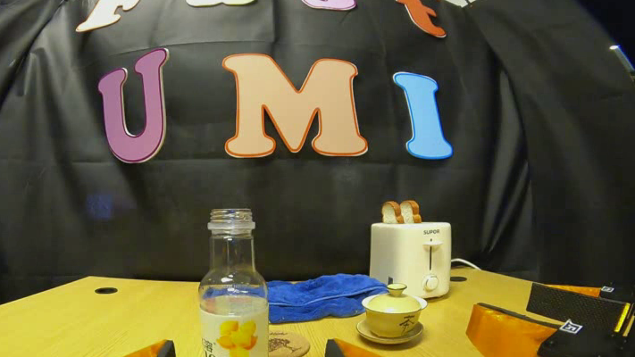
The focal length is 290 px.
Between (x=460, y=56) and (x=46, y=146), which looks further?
(x=460, y=56)

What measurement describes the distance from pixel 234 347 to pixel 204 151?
548mm

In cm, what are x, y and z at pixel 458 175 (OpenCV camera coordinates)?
(39.9, -2.4, 73.6)

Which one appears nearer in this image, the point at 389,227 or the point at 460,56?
the point at 389,227

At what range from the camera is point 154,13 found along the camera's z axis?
2.176ft

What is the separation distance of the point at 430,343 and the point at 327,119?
588mm

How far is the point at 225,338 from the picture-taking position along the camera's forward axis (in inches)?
6.96

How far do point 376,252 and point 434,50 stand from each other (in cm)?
77.1

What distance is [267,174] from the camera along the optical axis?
65.9 cm

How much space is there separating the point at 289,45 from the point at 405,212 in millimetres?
577

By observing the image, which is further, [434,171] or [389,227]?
[434,171]

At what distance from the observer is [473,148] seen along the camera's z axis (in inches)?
29.68

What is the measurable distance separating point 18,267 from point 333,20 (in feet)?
4.215

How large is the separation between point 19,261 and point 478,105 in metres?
1.487

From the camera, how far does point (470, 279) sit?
1.952 feet

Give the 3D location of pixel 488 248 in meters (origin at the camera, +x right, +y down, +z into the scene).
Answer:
(0.501, 0.194, 0.691)

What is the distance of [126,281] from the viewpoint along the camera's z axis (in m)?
0.555

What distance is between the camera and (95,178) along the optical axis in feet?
1.866

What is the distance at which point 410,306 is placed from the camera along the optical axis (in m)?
0.302

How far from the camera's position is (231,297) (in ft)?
0.610

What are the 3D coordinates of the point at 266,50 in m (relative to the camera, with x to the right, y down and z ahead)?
(-0.116, -0.405, 0.710)
